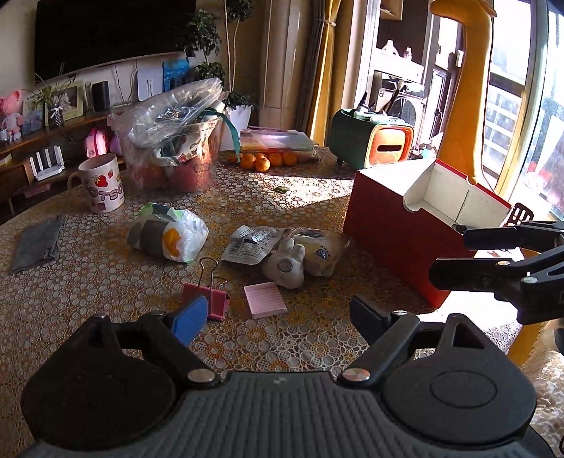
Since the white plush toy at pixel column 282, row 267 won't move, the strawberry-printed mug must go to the right in the image to meet it.
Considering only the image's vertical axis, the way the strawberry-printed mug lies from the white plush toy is up.
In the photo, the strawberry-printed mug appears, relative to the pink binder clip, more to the left.
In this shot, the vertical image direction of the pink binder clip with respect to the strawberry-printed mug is down.
